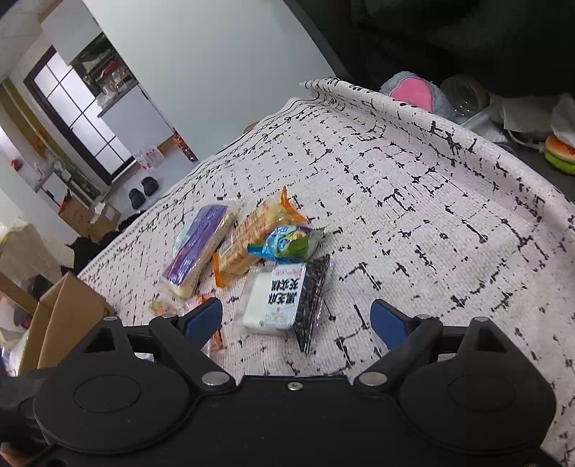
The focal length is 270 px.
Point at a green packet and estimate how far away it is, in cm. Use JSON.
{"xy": [290, 244], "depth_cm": 19.2}
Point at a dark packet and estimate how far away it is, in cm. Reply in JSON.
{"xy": [316, 268], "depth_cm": 18.8}
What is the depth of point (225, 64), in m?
1.066
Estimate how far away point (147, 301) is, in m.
0.300
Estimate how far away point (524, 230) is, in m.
0.125
